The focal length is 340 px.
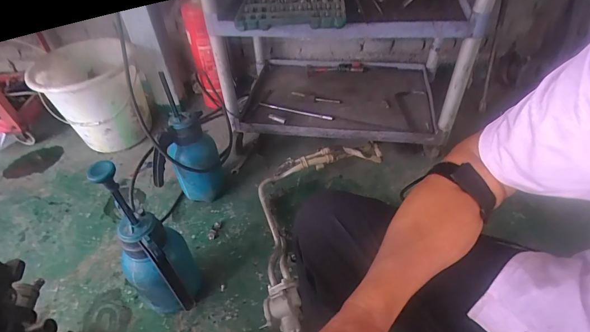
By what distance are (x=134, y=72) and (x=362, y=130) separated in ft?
2.541

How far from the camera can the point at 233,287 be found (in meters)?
0.830

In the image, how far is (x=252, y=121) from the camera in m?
1.097

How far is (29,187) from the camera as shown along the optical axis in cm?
106.2

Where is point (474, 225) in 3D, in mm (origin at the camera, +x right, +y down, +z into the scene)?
(179, 60, 342)

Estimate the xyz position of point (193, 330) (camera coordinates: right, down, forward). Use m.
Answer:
(-0.230, 0.372, 0.763)

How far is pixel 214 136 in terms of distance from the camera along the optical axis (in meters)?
1.286

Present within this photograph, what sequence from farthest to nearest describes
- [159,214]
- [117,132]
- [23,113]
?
[23,113] → [117,132] → [159,214]

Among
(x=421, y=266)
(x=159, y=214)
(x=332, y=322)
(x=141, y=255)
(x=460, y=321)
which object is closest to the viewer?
(x=332, y=322)

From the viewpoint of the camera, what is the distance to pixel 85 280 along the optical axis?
85.2cm

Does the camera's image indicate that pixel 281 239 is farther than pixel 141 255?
Yes

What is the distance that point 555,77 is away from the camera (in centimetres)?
28.7

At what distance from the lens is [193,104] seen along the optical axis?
4.323ft

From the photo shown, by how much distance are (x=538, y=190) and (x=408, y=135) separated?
73.3 cm

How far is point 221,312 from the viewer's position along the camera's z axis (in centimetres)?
78.8

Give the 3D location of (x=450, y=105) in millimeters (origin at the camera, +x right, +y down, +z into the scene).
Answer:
(425, -166, 935)

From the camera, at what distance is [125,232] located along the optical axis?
2.022 feet

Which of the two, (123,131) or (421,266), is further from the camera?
(123,131)

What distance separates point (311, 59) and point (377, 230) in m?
1.087

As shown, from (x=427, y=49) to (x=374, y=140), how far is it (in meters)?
0.602

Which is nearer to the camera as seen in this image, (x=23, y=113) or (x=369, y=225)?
(x=369, y=225)

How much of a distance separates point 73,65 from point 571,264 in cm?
133.5

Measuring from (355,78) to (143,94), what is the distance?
0.774m
